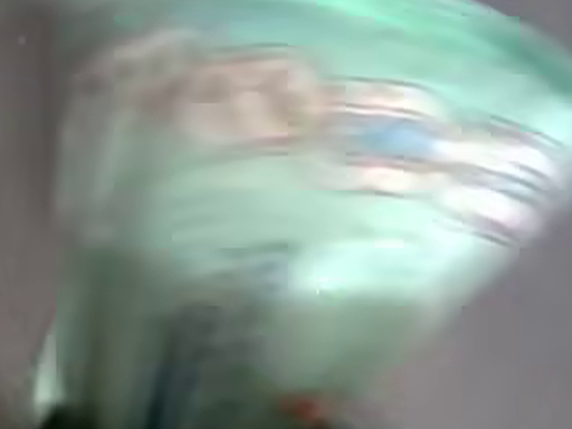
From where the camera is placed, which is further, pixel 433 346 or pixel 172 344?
pixel 433 346

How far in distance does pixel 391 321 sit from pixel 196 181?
50 millimetres

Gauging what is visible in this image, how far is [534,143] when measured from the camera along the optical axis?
0.116 m

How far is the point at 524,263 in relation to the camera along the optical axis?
127 millimetres

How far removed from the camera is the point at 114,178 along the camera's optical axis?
97 millimetres

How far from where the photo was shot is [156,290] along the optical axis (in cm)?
9.5

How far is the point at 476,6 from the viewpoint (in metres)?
0.114

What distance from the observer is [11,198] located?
10.8 centimetres

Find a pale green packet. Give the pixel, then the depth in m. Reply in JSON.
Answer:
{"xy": [319, 172], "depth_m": 0.101}

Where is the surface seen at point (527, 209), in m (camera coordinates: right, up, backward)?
(0.045, 0.001, -0.122)

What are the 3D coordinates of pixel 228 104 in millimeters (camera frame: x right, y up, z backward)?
(-10, 18, -96)

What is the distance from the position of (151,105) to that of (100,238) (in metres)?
0.024

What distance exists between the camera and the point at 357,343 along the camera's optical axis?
11.8cm

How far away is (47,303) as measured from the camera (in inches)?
4.47

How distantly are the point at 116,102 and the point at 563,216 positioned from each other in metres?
0.089

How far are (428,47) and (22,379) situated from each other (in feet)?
0.333

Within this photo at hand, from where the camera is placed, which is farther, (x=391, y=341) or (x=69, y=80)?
(x=391, y=341)
